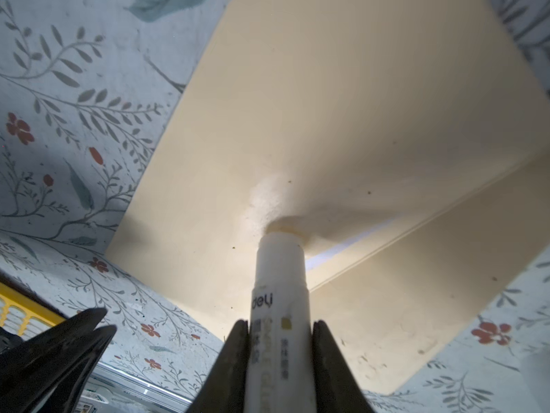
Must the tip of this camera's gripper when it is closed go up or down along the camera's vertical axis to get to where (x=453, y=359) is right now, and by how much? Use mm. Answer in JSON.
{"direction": "down", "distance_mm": 37}

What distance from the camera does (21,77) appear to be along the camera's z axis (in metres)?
0.12

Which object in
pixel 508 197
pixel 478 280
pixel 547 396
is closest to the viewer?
pixel 508 197

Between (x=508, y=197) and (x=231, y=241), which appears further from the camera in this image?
(x=231, y=241)

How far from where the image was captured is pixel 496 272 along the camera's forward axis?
103mm

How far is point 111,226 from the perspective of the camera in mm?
154

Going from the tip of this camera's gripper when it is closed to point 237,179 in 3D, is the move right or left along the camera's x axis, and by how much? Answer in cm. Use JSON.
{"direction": "left", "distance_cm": 2.0}

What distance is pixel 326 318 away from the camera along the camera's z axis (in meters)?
0.15

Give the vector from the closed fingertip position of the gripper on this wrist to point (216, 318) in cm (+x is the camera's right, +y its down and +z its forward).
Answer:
(-4.5, 3.0, 8.2)

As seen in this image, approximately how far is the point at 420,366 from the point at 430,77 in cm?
15.9

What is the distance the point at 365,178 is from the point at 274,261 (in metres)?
0.05

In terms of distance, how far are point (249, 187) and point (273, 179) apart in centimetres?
1.3

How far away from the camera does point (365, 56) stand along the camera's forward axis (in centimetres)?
7.6

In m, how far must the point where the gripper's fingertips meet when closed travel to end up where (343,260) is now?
0.05

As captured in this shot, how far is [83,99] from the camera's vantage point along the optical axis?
0.369 ft

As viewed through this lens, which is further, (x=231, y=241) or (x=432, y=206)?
(x=231, y=241)

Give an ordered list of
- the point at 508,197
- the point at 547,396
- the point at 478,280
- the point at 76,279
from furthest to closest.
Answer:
1. the point at 76,279
2. the point at 547,396
3. the point at 478,280
4. the point at 508,197

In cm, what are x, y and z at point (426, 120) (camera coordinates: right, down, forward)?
(5.4, -2.9, 8.1)

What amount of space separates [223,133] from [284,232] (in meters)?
0.05

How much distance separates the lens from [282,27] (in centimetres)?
7.8

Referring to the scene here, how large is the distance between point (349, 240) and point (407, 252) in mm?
27

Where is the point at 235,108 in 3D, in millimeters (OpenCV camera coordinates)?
(-16, -38, 96)

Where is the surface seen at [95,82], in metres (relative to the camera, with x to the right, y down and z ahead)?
(-0.081, -0.053, 0.106)

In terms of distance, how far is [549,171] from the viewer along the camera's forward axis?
0.08 meters

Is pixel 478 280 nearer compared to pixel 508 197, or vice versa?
pixel 508 197

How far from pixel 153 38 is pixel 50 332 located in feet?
0.44

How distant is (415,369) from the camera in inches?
5.91
